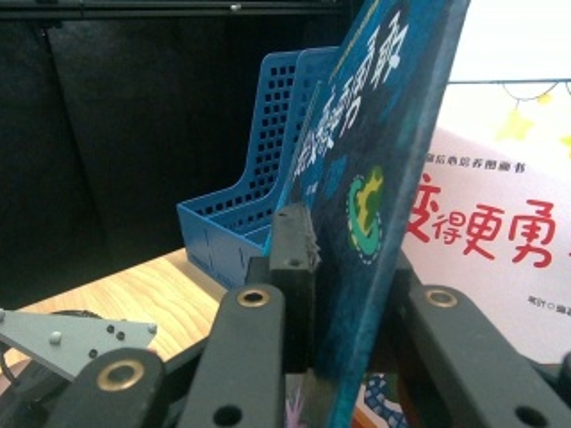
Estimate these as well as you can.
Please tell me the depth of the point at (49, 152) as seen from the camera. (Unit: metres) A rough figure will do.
About 1.17 m.
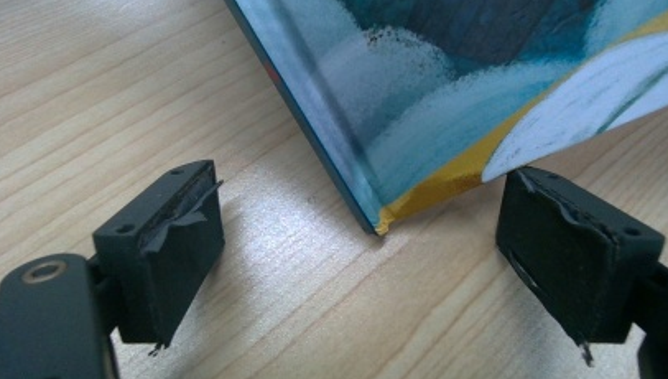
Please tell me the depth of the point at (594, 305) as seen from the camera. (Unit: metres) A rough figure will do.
About 0.07 m.
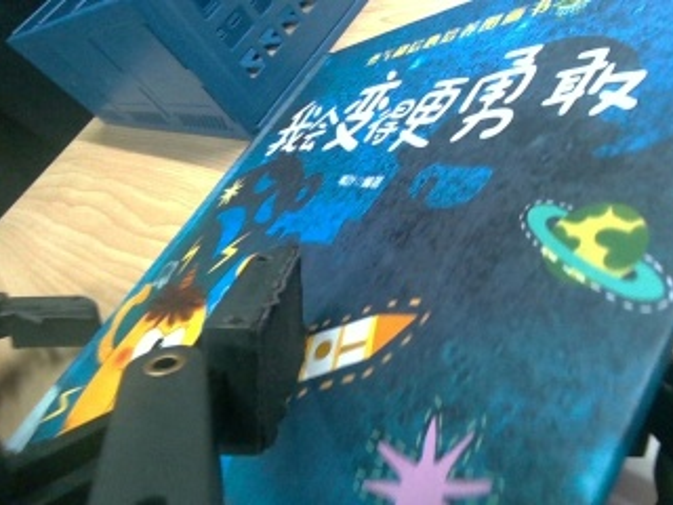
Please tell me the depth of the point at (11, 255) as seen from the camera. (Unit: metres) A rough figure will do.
About 0.39 m.
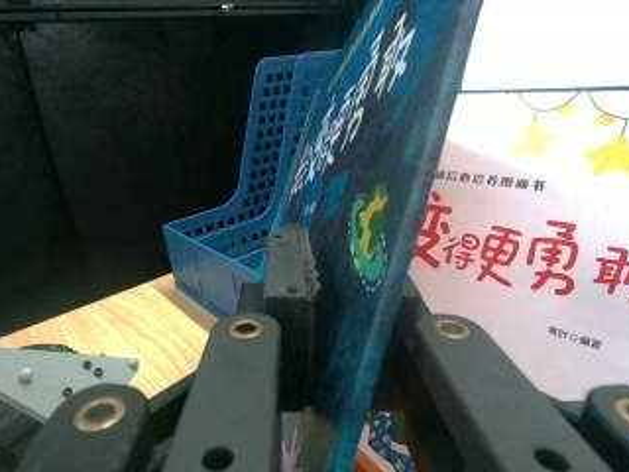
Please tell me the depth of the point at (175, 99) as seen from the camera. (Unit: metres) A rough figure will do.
About 1.33 m.
